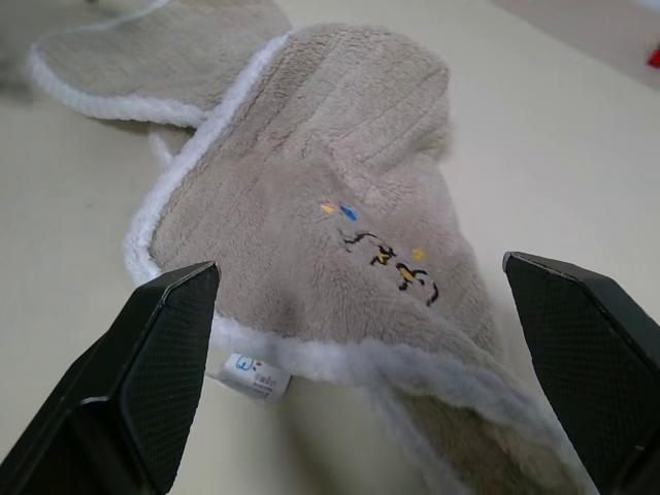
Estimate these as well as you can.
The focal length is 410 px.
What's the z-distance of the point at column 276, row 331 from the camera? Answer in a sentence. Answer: It's about 140mm away.
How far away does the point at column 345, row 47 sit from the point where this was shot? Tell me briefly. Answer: About 184mm.
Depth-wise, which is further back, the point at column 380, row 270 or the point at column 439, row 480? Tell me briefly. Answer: the point at column 380, row 270
